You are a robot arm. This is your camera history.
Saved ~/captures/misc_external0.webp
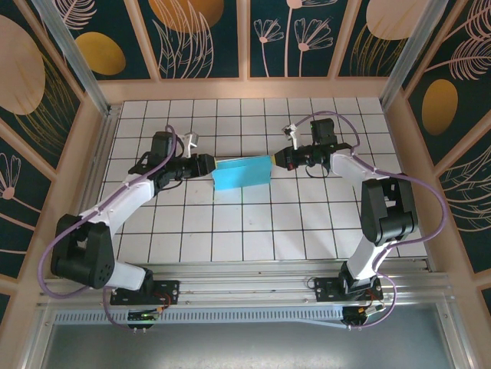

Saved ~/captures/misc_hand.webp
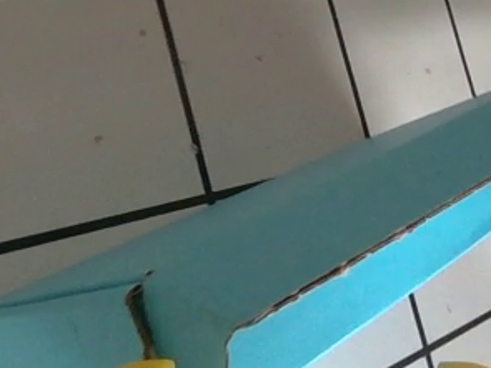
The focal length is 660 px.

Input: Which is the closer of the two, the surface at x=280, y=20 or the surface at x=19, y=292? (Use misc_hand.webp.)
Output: The surface at x=19, y=292.
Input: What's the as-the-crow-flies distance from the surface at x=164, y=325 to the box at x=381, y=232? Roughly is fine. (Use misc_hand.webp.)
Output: ~5 cm.
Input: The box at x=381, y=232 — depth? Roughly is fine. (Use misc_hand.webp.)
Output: ~13 cm.
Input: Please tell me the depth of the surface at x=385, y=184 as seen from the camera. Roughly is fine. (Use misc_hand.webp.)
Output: ~15 cm.
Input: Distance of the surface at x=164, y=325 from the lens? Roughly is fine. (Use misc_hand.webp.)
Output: ~12 cm.
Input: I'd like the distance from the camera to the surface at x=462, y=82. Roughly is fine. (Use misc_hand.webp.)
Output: ~39 cm.
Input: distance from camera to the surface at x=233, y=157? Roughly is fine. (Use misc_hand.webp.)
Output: ~29 cm.
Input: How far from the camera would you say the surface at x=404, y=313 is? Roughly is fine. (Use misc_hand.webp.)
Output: ~33 cm.
